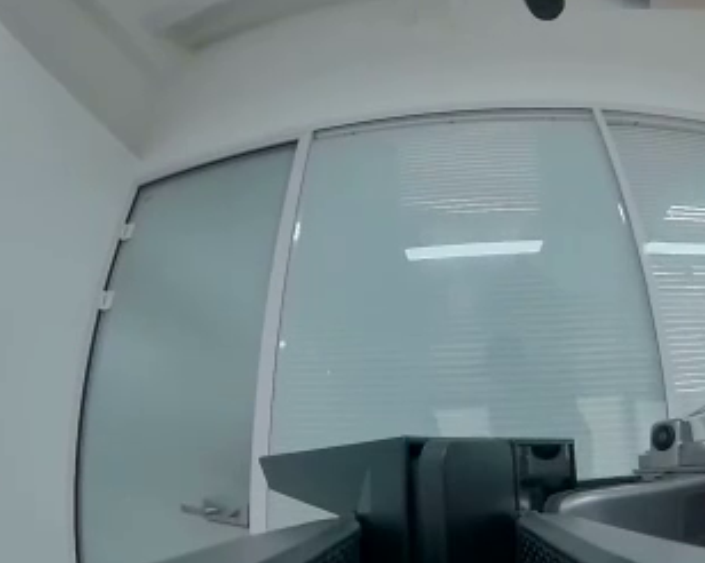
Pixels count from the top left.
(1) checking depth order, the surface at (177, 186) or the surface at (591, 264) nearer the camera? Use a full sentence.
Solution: Of the surface at (177, 186) and the surface at (591, 264), nearest the camera position is the surface at (591, 264).
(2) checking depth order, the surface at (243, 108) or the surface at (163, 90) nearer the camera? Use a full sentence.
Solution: Of the surface at (243, 108) and the surface at (163, 90), nearest the camera position is the surface at (243, 108).
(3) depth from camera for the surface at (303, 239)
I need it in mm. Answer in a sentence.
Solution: The distance between the camera and the surface at (303, 239) comes out to 1165 mm.
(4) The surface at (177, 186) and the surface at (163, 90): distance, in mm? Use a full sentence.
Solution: The segment joining the surface at (177, 186) and the surface at (163, 90) has a length of 972 mm.
